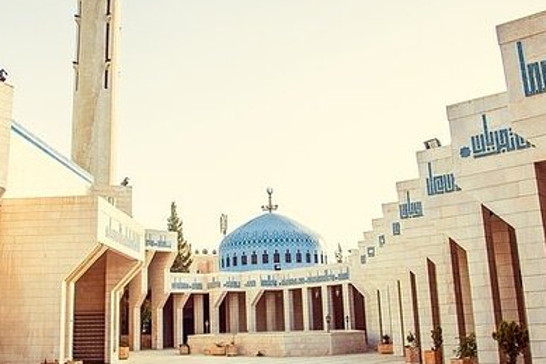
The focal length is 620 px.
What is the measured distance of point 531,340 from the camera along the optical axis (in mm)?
9615

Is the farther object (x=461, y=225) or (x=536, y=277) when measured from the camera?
(x=461, y=225)

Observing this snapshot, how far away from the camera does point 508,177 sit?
10.1m

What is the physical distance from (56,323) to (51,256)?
1.84 meters

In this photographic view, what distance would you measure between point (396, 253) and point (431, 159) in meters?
8.52

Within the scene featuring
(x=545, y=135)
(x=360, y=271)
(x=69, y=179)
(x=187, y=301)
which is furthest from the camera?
(x=187, y=301)

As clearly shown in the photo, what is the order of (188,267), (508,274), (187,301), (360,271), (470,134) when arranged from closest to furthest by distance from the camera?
(470,134) < (508,274) < (360,271) < (187,301) < (188,267)

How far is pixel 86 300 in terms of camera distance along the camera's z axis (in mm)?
23430

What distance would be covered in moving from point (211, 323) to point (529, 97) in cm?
3167

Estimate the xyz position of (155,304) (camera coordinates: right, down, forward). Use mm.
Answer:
(-6664, 6838, 34956)

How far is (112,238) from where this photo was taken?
19.4 meters

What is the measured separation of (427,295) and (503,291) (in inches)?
186

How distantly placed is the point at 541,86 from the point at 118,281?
1799cm

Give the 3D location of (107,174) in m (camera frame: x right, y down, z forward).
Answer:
(-7.61, -0.33, 28.00)

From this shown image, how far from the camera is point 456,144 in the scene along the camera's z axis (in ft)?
37.2

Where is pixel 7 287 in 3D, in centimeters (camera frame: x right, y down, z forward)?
(-747, 295, 1719)

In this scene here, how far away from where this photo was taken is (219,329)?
44972 millimetres

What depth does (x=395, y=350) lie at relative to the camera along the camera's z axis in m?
26.4

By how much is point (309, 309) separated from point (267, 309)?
516cm

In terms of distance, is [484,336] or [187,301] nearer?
[484,336]

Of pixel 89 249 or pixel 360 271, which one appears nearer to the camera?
pixel 89 249

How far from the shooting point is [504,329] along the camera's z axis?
1078 cm

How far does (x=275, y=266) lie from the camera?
4496 centimetres
